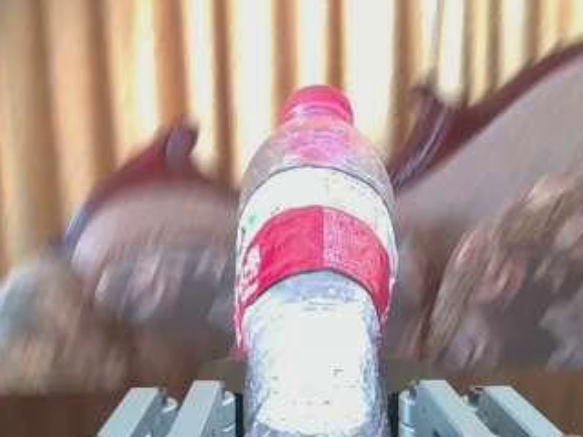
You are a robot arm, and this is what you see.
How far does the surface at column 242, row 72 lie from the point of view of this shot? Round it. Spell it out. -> two hundred fifteen centimetres
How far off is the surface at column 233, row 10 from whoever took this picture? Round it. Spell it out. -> two hundred eleven centimetres
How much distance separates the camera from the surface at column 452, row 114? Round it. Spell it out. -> one hundred seventy-two centimetres
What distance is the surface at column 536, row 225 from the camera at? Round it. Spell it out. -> one hundred forty-eight centimetres
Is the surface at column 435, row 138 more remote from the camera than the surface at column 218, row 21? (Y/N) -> N
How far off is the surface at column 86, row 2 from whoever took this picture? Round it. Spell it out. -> two hundred nine centimetres
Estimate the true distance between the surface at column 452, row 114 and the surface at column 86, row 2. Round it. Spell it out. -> one hundred twelve centimetres
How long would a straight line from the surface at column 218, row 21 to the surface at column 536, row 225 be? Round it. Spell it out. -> one hundred thirteen centimetres
